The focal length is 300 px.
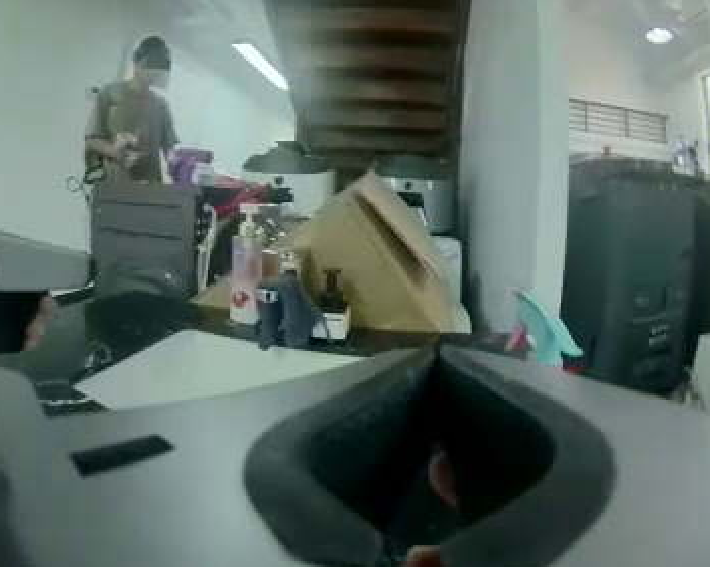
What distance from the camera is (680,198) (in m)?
0.640

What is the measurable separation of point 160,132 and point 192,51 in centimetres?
174.7

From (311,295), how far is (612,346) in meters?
0.927

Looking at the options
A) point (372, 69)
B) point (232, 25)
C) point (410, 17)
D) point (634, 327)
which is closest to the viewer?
point (634, 327)

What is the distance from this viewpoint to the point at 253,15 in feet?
6.266

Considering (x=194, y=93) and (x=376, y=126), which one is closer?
(x=376, y=126)

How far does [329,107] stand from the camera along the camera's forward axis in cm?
216.7

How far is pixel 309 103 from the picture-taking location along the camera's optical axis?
85.81 inches

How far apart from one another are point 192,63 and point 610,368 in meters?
3.547

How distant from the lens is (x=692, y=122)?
1790 millimetres

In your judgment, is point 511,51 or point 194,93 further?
point 194,93

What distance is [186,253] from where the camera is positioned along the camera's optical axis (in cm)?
87.3

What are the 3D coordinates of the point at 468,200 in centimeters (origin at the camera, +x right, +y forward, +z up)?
(73.1, 182.8, 52.4)

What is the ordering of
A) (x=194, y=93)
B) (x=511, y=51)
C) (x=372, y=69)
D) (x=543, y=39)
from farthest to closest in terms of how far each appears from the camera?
(x=194, y=93) > (x=372, y=69) > (x=511, y=51) > (x=543, y=39)

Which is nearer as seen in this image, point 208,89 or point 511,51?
point 511,51

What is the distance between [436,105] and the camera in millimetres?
1913

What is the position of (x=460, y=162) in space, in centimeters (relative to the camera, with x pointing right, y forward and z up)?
(81.8, 216.9, 94.8)

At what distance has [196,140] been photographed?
2.585 meters

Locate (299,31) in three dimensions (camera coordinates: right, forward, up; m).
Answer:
(-0.445, 1.524, 1.512)

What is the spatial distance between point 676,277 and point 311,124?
2535mm

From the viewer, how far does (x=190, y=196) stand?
831 millimetres

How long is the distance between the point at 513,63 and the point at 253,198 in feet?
3.466

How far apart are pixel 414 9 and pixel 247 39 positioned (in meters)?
1.738
